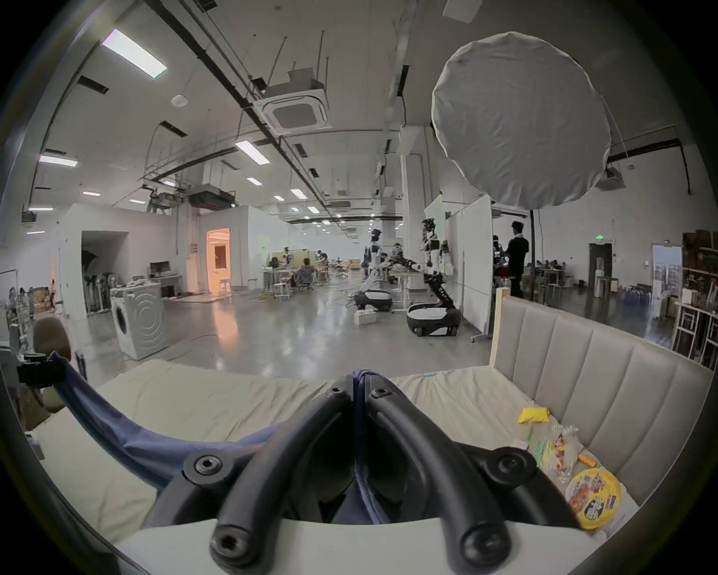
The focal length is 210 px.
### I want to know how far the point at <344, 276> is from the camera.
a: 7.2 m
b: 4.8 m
a: 7.2 m

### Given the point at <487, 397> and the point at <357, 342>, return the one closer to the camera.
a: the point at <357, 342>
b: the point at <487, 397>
b: the point at <487, 397>

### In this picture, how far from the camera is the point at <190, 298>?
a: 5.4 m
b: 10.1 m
a: 5.4 m

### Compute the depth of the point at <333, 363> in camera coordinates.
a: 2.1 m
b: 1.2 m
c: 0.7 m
a: 2.1 m

